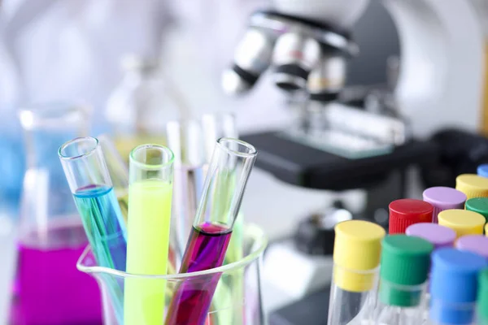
Input: The green bottle cap at pixel column 403, row 269 — real length? Report lengths in cm. Round it.
Output: 2 centimeters
Input: Tell me if the green bottle cap at pixel column 403, row 269 would slide into a 3.3 centimeters opening without touching the sides.
Output: Yes
Input: From end to end, how long is the yellow bottle cap at pixel column 357, row 254? Report lengths in cm. Round it.
Output: 2 centimeters
Input: Say the depth of the green bottle cap at pixel column 403, row 269. Report lengths in cm. Round it.
Output: 25 centimeters
